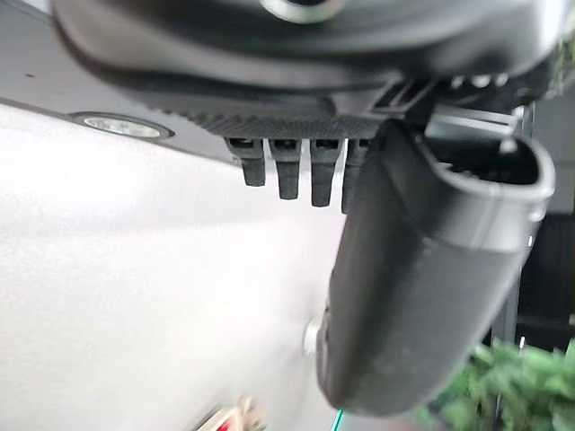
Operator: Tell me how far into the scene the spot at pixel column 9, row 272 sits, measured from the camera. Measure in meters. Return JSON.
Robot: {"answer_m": 0.493}
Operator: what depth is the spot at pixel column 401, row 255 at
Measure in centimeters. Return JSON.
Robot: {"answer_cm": 5.1}
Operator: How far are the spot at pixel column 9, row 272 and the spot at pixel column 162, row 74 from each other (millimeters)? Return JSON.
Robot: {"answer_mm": 690}
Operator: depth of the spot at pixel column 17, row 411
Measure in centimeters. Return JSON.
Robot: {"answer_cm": 50.8}
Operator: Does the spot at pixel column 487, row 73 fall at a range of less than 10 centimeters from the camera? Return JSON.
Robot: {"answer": true}
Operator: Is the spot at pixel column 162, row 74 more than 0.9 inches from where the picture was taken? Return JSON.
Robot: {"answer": true}
